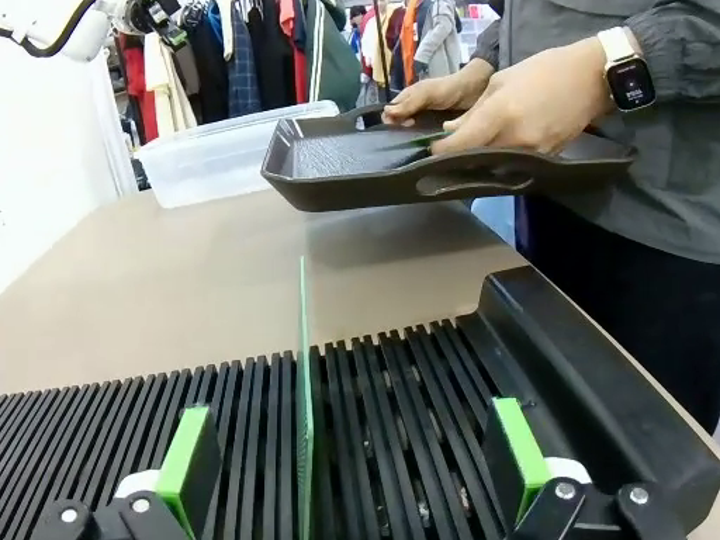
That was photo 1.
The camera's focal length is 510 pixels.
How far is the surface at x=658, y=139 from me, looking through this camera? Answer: Roughly 14.5 inches
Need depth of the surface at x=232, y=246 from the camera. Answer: Roughly 21.1 inches
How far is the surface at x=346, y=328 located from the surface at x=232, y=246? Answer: Roughly 9.8 inches
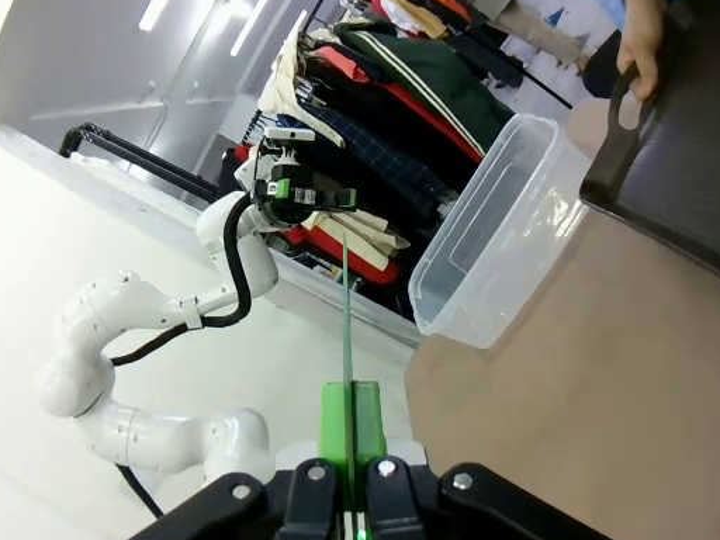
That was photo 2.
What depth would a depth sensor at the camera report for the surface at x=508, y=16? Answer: Roughly 111.0 inches
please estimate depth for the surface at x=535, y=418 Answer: Roughly 20.3 inches
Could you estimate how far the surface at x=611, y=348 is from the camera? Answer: Roughly 18.0 inches
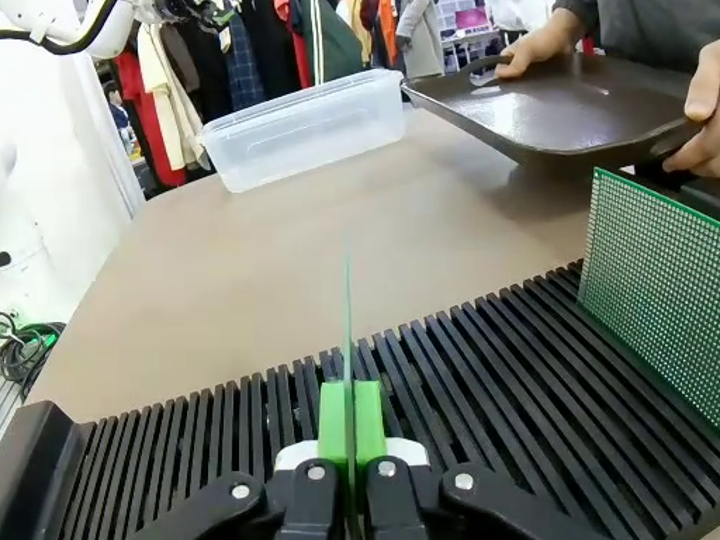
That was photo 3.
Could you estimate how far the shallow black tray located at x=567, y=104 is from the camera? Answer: Roughly 20.5 inches
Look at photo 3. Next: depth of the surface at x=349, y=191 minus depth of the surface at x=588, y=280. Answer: Roughly 13.8 inches
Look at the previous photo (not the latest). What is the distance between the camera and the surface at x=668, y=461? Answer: Roughly 12.6 inches
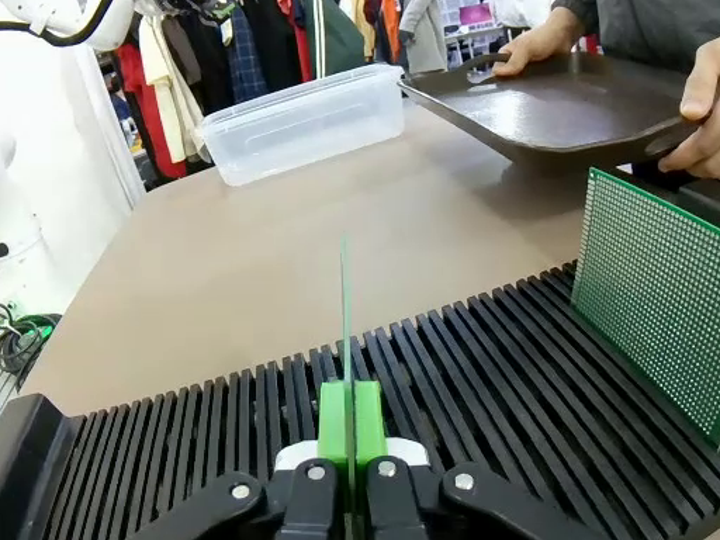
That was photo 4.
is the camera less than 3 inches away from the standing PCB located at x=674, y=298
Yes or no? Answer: No
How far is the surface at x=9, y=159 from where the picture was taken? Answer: Roughly 30.0 inches
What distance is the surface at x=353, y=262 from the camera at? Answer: Roughly 15.8 inches
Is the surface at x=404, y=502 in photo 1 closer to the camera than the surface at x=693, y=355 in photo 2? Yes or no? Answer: Yes
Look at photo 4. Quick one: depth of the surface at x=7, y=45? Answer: Roughly 56.5 inches
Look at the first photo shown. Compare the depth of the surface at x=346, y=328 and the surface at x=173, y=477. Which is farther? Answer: The surface at x=346, y=328
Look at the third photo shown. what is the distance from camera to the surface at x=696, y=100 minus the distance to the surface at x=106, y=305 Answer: Roughly -8.4 inches
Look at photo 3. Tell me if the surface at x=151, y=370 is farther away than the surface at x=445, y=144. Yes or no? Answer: No
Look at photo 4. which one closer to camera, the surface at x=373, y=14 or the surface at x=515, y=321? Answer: The surface at x=515, y=321
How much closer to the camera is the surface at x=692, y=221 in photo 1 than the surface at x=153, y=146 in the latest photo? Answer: 63.3 inches
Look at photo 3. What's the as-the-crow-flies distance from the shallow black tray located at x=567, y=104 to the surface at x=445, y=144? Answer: Roughly 7.8 inches
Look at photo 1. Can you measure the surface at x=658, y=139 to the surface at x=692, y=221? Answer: Roughly 2.9 inches
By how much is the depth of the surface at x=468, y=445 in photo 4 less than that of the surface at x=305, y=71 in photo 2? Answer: 62.0 inches
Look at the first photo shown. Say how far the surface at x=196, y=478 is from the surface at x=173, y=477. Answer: Roughly 0.4 inches
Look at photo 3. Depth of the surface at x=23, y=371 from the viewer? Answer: Roughly 26.1 inches
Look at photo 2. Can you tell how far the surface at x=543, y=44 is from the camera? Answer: Roughly 114.1 inches
